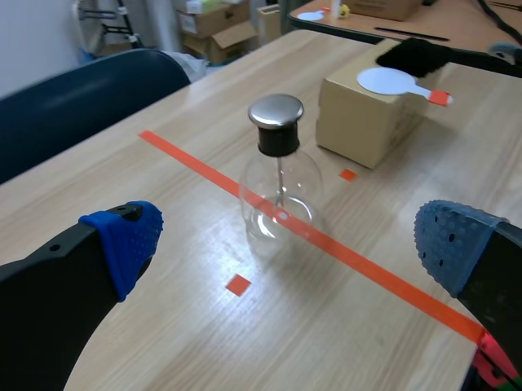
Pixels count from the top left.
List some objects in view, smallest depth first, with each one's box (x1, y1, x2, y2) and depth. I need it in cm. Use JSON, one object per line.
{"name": "clear glass bottle", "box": [240, 94, 322, 241], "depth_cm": 31.4}
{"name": "white paper paddle", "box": [357, 68, 453, 106], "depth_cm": 40.0}
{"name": "brown cardboard box", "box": [316, 40, 440, 168], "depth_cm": 41.3}
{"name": "dark blue chair", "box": [0, 49, 189, 184], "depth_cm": 52.1}
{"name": "brown cardboard box", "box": [257, 4, 281, 46], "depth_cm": 185.5}
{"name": "brown cardboard box", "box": [96, 42, 133, 57], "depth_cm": 197.5}
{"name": "brown cardboard box", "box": [176, 0, 250, 38], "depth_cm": 208.1}
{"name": "brown cardboard box", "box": [183, 21, 256, 64], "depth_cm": 210.8}

